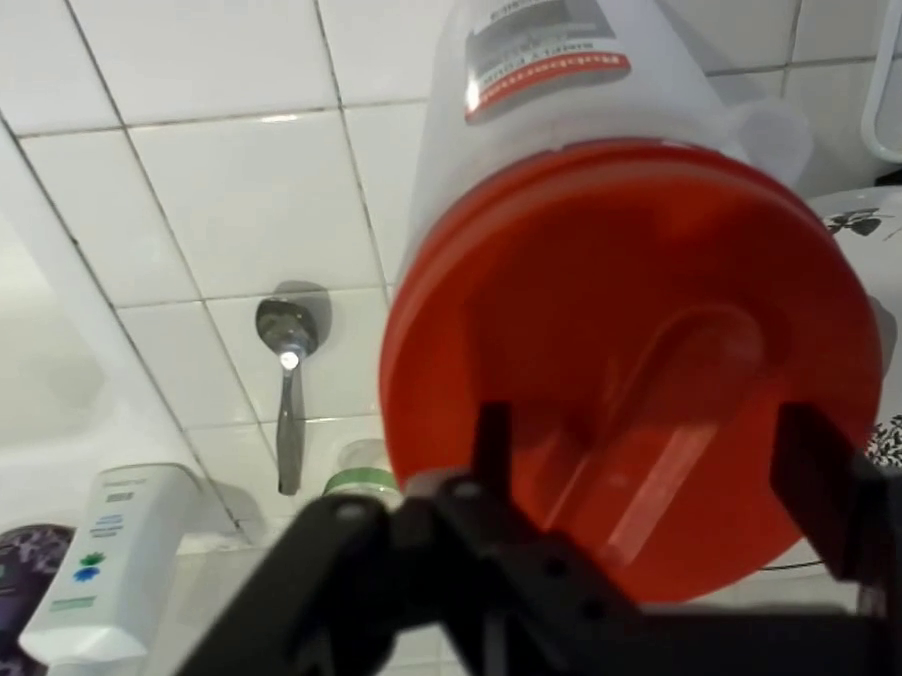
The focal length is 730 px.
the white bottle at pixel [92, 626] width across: 7.0 cm
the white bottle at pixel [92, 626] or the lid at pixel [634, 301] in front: The lid
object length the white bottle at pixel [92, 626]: 14.3 cm
